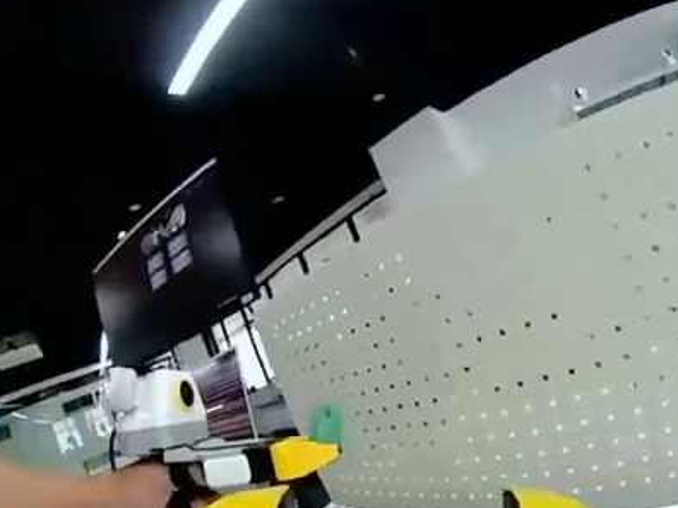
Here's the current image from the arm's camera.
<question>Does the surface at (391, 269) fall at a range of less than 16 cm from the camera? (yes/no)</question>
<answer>No</answer>
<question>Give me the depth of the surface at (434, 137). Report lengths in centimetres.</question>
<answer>283.7</answer>
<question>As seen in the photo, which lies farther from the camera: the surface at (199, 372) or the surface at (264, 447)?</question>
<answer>surface at (199, 372)</answer>
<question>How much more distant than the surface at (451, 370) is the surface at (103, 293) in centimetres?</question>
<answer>60.4</answer>
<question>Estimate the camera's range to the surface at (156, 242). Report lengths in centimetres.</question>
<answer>84.9</answer>
